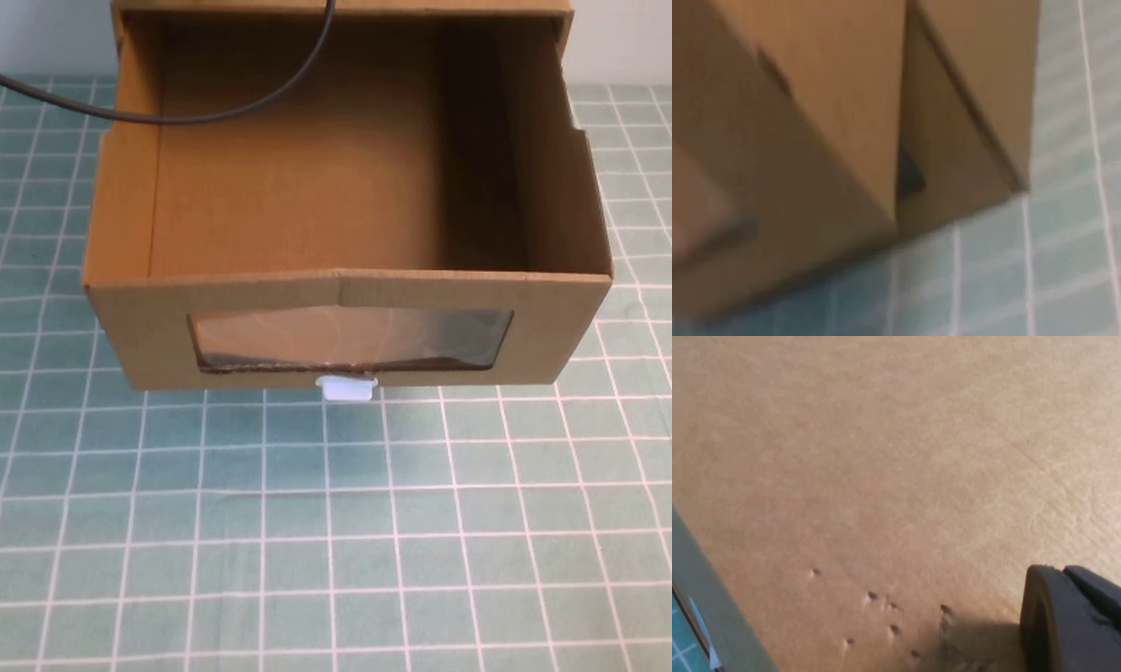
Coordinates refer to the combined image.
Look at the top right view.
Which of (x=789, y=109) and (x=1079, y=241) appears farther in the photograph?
(x=1079, y=241)

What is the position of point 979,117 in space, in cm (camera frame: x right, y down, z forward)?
(4.9, -3.0, 46.9)

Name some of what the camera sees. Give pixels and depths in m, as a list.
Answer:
- box [778,95]: 0.264 m

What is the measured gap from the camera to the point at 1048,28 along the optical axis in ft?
2.170

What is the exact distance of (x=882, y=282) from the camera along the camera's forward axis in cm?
51.5

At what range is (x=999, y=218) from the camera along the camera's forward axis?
493 millimetres

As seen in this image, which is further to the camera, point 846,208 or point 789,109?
point 846,208

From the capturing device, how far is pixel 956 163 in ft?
1.595

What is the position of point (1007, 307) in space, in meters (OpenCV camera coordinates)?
(0.061, 0.077, 0.427)

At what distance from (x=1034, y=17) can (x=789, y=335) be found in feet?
1.083

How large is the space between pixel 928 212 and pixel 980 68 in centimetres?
10.0

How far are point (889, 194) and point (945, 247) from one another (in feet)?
0.648

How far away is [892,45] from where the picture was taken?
0.376 meters

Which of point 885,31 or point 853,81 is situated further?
point 885,31

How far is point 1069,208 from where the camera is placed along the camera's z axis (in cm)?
45.9

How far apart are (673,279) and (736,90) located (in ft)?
0.372

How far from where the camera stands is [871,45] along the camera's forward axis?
13.75 inches

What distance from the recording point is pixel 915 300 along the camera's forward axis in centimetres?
48.1
